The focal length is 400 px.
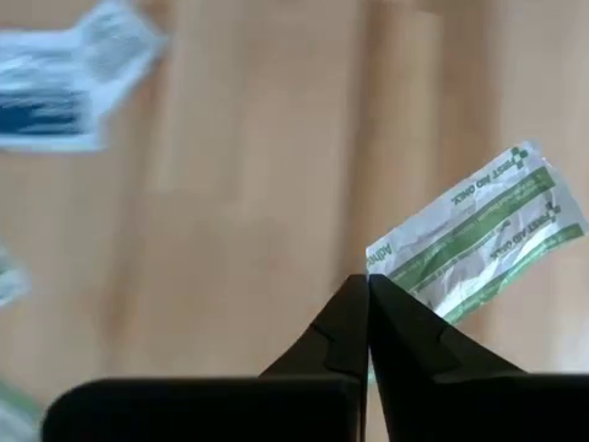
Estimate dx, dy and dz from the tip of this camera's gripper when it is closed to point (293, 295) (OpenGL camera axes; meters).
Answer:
(-0.021, -0.016, -0.081)

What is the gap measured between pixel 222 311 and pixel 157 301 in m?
0.028

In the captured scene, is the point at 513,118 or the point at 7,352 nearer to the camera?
the point at 7,352

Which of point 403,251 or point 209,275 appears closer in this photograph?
point 403,251

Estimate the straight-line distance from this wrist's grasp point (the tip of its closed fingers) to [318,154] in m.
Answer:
0.102

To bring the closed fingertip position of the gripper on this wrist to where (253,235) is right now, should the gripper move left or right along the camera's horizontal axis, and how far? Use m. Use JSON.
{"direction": "left", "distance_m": 0.040}

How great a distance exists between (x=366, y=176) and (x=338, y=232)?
3.2 cm

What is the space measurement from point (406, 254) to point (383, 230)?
0.081 metres

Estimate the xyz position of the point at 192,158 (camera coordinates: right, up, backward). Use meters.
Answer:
(-0.046, 0.028, -0.187)

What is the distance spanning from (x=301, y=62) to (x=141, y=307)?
0.447 ft

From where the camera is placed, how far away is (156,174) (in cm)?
18.4

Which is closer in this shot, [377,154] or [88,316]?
[88,316]

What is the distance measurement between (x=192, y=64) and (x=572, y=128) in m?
0.211

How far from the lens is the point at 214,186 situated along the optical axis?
0.187 metres

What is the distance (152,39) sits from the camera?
0.187 m

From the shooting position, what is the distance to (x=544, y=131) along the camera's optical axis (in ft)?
0.700

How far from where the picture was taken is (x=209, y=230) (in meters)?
0.186

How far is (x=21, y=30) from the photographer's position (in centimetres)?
17.9

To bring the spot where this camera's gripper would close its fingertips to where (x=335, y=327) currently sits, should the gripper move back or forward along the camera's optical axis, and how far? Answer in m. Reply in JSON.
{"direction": "back", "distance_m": 0.035}

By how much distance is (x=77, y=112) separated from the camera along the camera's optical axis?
0.589 feet

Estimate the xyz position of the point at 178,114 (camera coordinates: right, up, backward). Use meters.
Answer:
(-0.052, 0.048, -0.187)

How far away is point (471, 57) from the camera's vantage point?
0.210 meters

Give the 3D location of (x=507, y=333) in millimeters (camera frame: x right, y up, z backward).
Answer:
(114, -60, -202)

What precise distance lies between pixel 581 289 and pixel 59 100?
27.9 cm

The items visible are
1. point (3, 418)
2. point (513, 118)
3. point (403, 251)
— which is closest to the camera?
point (403, 251)

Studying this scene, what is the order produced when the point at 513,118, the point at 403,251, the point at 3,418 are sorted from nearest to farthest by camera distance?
the point at 403,251 < the point at 3,418 < the point at 513,118

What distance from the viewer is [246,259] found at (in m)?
0.187
